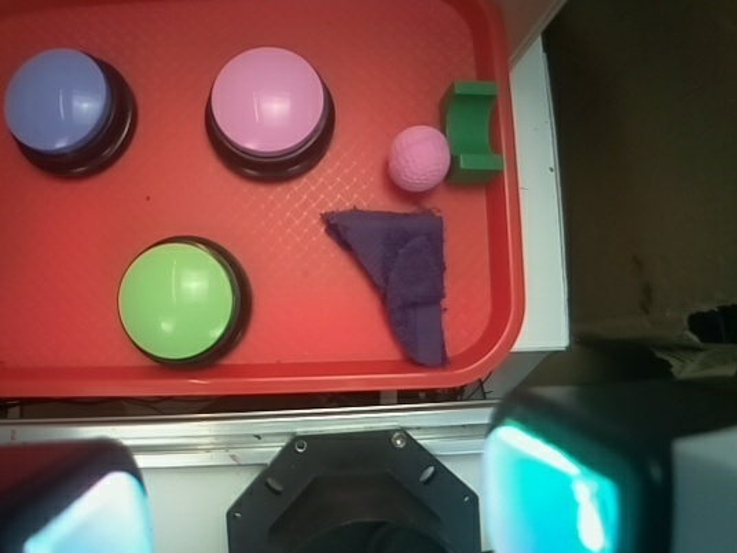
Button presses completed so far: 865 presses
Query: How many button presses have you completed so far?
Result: I have completed 865 presses so far.
Query: Where along the depth axis is the surface at x=495, y=154, counting from the camera? Measure in mm. Number only.
Result: 312
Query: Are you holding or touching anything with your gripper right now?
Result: No, my gripper is open and isn't holding or touching anything.
Query: Distance of the green block at pixel x=473, y=132 from the lens? Measure in mm. Number only.
Result: 332
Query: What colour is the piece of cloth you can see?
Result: The cloth is dark purple.
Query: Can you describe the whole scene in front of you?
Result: I'm looking down at a tray with three round, domed push buttons on dark bases, a small textured ball, a block with a curved cut-out and a folded piece of cloth. The tray sits on a white surface, and the area off to the right is dark. Parts of my gripper show along the bottom of the view.
Query: Between the pink button at pixel x=267, y=101 and the surface at x=656, y=273, what's closest to the camera?
Result: pink button at pixel x=267, y=101
